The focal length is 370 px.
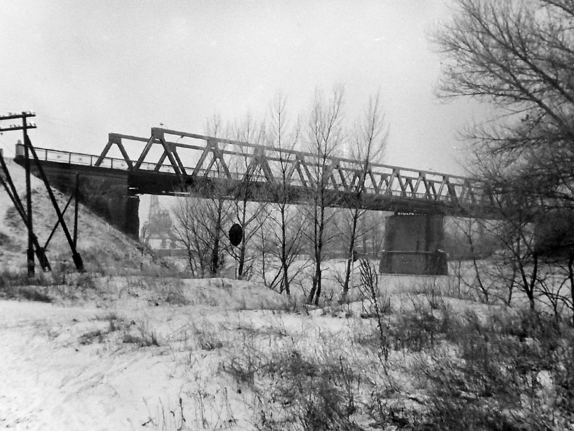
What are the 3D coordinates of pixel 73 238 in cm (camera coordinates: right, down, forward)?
(-1364, 145, 2370)

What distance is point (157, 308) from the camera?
11062 mm

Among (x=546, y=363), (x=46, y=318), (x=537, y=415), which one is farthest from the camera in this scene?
(x=46, y=318)

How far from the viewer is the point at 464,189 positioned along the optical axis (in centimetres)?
1482

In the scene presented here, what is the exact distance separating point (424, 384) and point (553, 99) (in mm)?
9454

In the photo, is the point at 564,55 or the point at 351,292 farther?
the point at 351,292

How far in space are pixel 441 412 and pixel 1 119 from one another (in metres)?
21.6

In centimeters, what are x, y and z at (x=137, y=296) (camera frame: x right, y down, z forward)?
(-510, 276, 1262)

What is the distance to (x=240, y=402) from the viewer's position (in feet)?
14.5

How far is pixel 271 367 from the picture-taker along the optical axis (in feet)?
16.9

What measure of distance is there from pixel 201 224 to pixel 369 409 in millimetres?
19910

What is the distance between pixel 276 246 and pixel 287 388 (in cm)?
1577

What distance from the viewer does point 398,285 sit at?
18.7m

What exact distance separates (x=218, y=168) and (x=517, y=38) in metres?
17.5

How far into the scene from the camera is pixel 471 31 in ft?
34.8

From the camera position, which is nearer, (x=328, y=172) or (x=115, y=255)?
(x=328, y=172)

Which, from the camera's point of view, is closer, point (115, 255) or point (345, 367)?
point (345, 367)

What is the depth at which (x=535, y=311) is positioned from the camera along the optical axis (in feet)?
25.0

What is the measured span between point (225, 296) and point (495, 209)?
9.86m

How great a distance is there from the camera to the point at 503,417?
328cm

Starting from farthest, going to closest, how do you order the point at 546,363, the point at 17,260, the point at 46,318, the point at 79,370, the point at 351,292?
the point at 17,260
the point at 351,292
the point at 46,318
the point at 79,370
the point at 546,363

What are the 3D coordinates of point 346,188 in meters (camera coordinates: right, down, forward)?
(3.31, -1.52, 20.78)

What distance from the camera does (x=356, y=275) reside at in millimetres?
19188
